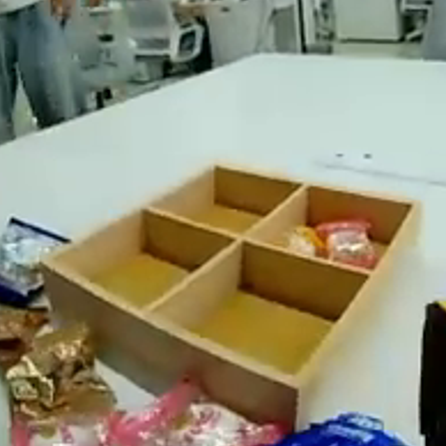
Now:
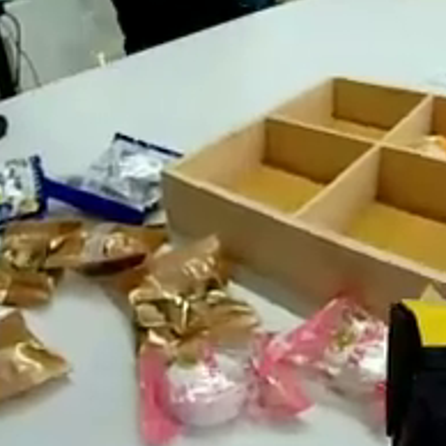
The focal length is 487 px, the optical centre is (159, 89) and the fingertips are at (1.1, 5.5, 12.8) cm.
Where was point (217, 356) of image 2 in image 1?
[72, 429]
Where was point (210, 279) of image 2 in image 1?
[76, 361]
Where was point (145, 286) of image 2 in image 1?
[21, 365]
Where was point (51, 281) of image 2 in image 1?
out of view
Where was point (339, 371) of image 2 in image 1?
out of view
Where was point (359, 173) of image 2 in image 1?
[218, 267]
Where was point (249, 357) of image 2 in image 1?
[99, 431]
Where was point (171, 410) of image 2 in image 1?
out of view
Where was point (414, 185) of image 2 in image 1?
[274, 276]
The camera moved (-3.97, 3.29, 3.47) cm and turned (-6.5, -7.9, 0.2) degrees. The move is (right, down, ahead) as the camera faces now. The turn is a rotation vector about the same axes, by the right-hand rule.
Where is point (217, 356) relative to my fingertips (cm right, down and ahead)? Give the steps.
Same point in image 1: (72, 429)
Lens distortion: too large to triangulate
Depth by eye ≈ 18.7 cm
Right of the camera ≈ 2.5 cm
Down from the camera ≈ 11.6 cm
Offset = (right, down, depth) - fingertips = (2.5, 11.6, 18.7) - (1.1, 5.5, 12.8) = (1.4, 6.1, 5.9) cm
Would closing now pinch that exact spot? no
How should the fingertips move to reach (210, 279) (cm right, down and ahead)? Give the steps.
Same point in image 1: (76, 361)
Lens distortion: too large to triangulate
Depth by eye ≈ 24.5 cm
Right of the camera ≈ 2.7 cm
Down from the camera ≈ 10.1 cm
Offset = (right, down, depth) - fingertips = (2.7, 10.1, 24.5) - (1.1, 5.5, 12.8) = (1.6, 4.6, 11.7) cm
Would closing now pinch that exact spot? no
